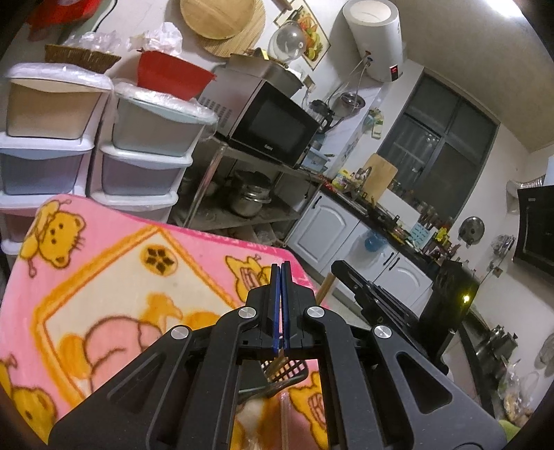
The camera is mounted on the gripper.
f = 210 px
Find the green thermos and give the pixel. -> not found
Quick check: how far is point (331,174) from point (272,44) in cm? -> roughly 142cm
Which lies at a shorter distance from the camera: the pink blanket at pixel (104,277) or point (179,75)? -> the pink blanket at pixel (104,277)
